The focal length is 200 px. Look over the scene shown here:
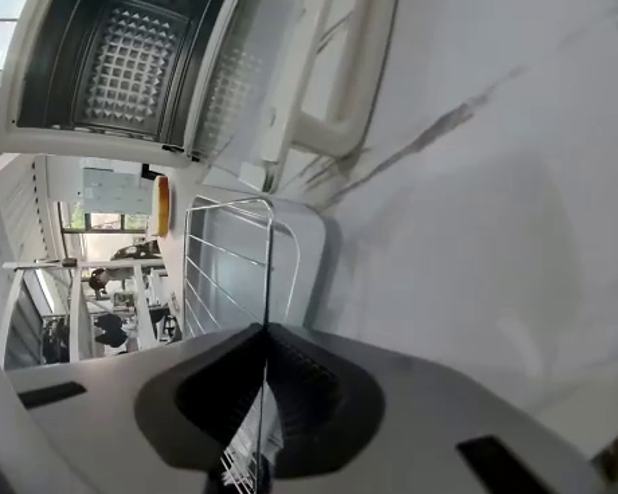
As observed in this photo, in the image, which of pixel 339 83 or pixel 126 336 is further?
pixel 126 336

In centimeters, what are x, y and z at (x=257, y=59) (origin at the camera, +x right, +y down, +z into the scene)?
(-4.6, -20.0, 16.0)

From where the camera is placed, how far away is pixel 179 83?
0.30m

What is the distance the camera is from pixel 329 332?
0.421ft

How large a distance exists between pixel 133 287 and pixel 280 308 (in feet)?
5.39

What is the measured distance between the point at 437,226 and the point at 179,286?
41.6 cm

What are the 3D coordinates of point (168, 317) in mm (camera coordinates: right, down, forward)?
(-1358, 742, 1676)

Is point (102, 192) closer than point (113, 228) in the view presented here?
Yes

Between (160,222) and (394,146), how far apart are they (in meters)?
0.42

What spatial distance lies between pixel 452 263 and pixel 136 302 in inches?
68.31

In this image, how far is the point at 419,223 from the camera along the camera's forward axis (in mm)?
93

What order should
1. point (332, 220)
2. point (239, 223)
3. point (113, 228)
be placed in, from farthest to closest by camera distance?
point (113, 228), point (239, 223), point (332, 220)

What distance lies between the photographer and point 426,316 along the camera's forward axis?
92 mm

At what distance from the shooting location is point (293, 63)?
0.06 meters

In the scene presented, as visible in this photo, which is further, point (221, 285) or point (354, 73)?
point (221, 285)

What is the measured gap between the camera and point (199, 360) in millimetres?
64

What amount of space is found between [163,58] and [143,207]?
4099 mm

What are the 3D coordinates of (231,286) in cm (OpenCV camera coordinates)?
(-7.8, 4.2, 19.7)

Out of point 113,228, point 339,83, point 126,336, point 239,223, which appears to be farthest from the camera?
point 113,228

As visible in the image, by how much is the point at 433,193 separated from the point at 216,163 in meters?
0.23

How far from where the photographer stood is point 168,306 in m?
1.64

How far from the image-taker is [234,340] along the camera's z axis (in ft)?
0.28

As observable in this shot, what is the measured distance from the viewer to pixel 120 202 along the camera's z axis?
2707 millimetres
